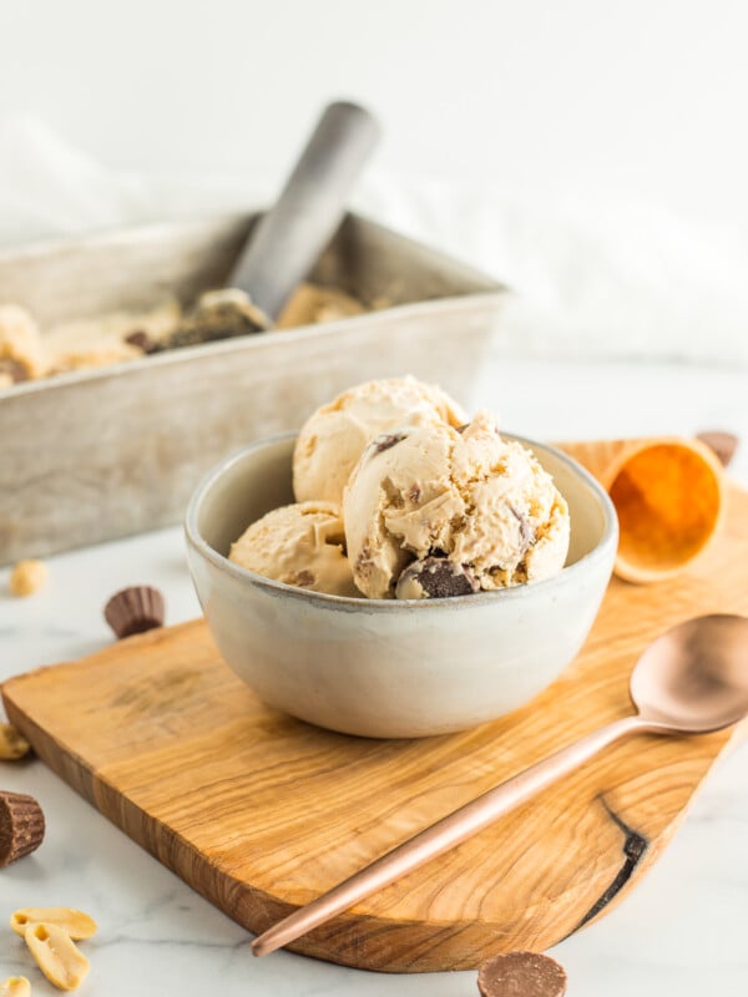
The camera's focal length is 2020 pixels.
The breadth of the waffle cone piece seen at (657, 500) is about 0.05 metres.
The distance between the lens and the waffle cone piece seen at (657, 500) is 0.71 metres.
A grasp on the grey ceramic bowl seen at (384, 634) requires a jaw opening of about 0.11 metres.
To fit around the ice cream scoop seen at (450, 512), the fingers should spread 0.06 metres.
